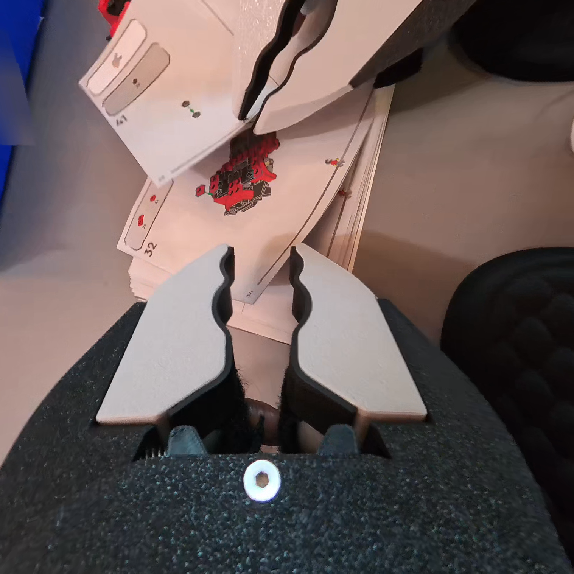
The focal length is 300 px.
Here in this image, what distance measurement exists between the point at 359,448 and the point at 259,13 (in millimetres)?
161

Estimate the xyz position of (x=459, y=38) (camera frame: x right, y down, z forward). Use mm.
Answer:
(98, -143, 174)

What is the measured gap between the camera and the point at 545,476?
0.137 meters

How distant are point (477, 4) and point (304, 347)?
0.692 feet

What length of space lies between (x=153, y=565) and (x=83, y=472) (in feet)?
0.072

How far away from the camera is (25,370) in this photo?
0.197 m

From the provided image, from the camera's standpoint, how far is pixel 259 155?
18.5 cm

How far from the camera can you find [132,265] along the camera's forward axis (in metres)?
0.193

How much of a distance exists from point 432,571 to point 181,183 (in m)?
0.204

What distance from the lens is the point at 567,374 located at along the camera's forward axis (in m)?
0.139

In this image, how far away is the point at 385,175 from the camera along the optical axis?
6.86 inches

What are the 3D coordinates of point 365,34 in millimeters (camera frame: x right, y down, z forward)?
(30, -101, 117)

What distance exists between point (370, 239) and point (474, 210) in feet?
0.178

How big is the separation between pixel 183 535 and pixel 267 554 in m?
0.012

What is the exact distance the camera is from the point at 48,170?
0.687 feet

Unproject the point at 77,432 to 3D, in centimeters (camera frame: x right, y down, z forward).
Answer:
(-4.2, 2.8, 5.9)

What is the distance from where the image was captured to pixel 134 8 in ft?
0.573

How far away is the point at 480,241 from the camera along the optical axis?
16.5cm
